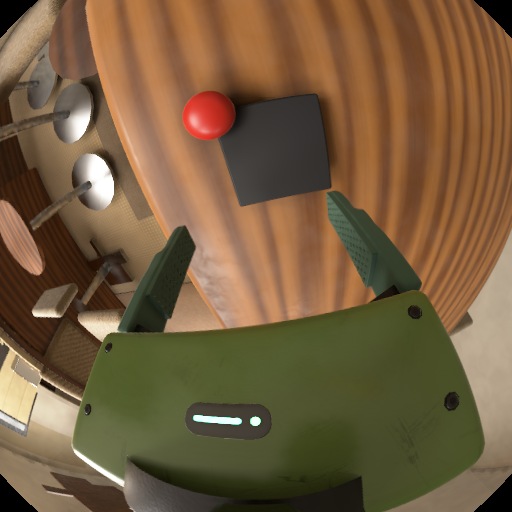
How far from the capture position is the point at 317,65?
0.401ft

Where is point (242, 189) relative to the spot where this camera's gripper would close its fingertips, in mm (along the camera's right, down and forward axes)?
(-13, -38, 42)

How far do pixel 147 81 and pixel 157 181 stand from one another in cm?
11.4

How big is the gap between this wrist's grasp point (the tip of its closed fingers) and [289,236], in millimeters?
107

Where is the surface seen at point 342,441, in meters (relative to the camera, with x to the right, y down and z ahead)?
(0.016, 0.033, 0.023)

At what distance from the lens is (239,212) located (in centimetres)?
22.3

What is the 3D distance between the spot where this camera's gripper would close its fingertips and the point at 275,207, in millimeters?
83

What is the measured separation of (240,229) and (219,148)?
97 millimetres

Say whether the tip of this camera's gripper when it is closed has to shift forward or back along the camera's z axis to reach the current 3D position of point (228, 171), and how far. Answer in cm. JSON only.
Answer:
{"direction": "forward", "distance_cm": 5.0}

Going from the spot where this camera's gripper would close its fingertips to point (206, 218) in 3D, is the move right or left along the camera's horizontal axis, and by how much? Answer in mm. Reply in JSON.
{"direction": "left", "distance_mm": 58}

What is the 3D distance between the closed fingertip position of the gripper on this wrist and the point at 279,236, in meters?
0.103

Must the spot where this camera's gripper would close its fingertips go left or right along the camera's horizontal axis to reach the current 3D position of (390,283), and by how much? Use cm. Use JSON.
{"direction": "right", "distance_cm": 5.2}

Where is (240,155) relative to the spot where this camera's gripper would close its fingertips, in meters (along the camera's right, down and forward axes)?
(-0.014, -0.064, 0.021)

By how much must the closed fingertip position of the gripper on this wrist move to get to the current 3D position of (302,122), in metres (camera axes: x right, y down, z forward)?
(0.040, -0.090, 0.001)

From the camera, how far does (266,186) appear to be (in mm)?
184

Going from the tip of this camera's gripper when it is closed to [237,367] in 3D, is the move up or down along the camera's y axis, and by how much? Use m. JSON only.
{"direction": "down", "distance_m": 0.051}

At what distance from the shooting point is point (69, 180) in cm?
85.5

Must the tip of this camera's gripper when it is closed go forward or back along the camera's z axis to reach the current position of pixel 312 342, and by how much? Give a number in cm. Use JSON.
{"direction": "back", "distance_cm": 10.2}

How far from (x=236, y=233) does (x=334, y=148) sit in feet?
0.483

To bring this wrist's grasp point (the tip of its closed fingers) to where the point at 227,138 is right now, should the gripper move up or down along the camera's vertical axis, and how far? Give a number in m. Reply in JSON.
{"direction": "up", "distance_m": 0.077}
